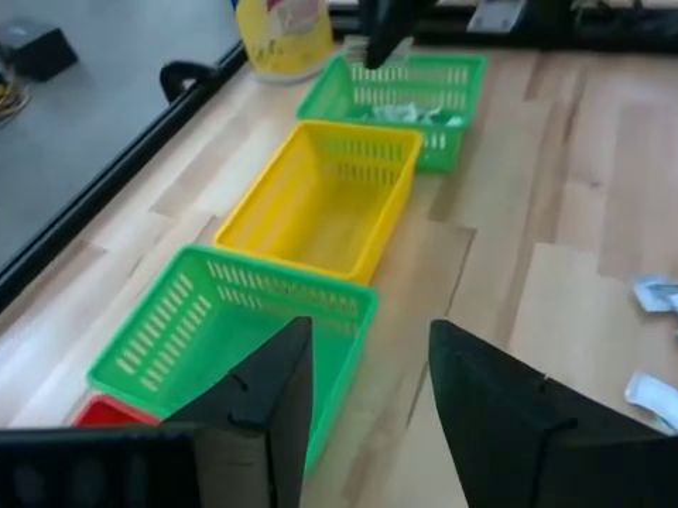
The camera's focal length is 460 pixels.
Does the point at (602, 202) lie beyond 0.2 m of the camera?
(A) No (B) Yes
B

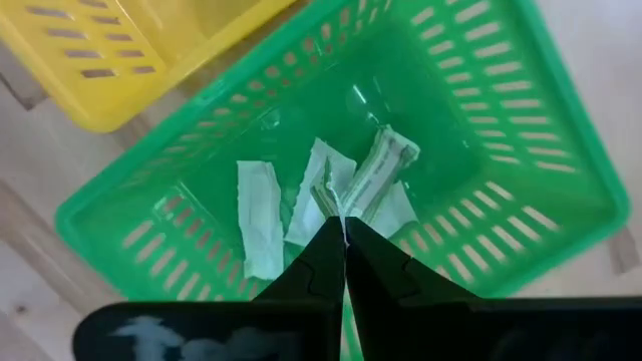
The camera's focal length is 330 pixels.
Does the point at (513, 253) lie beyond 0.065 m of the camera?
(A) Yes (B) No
A

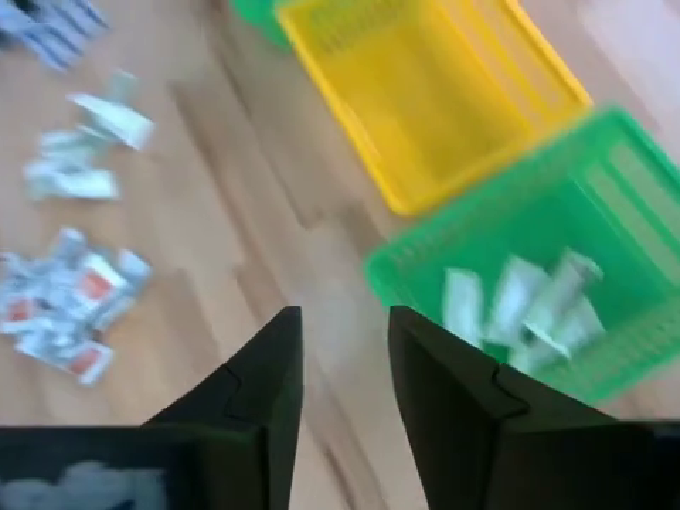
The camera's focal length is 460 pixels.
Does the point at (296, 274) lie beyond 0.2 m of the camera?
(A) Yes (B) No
A

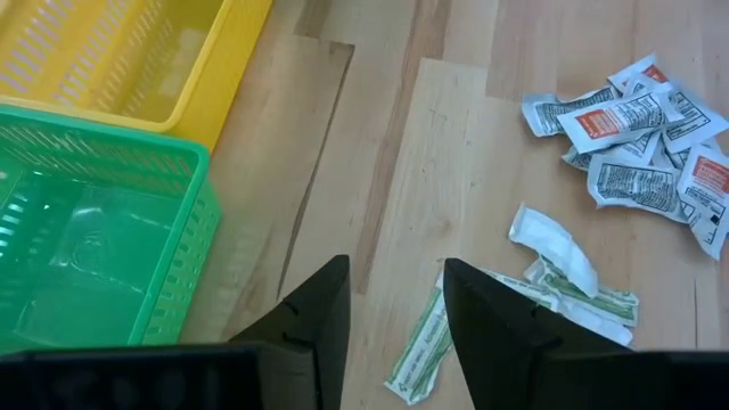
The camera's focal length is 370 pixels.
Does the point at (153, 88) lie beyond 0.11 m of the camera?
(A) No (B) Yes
B

